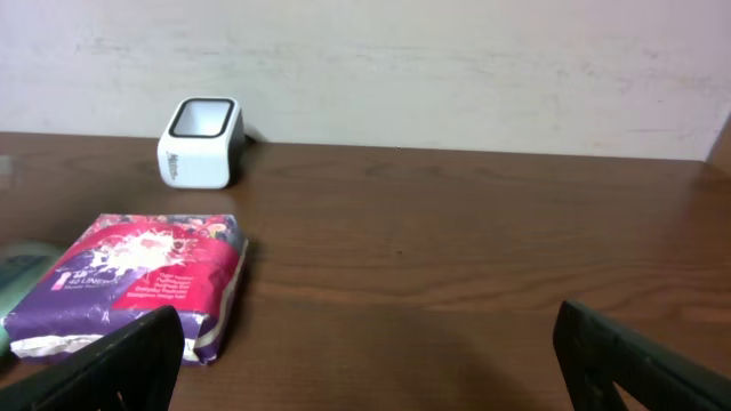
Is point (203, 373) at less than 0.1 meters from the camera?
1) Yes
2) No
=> 2) No
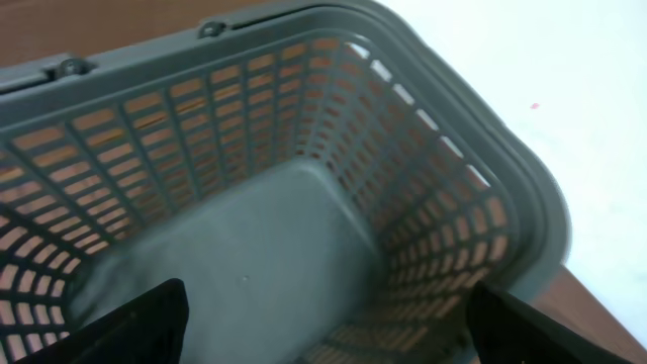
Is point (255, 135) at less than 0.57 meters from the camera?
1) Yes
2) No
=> 1) Yes
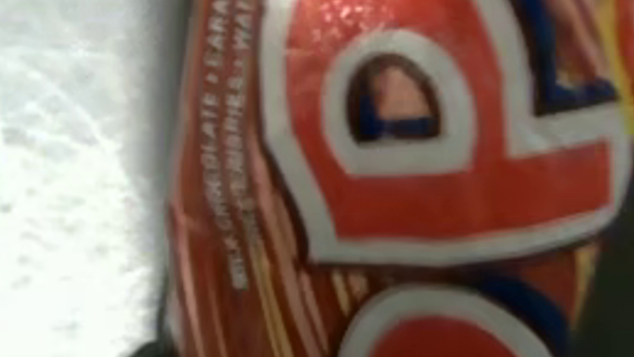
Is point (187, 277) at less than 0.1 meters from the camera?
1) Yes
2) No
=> 1) Yes
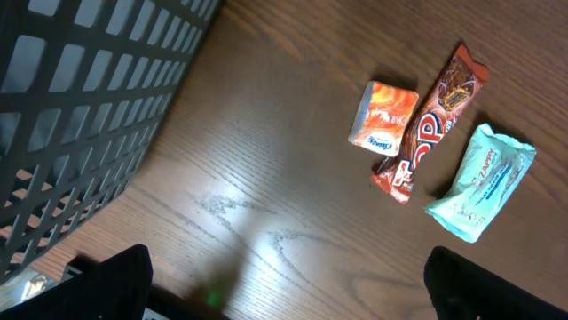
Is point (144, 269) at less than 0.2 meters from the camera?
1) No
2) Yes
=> 2) Yes
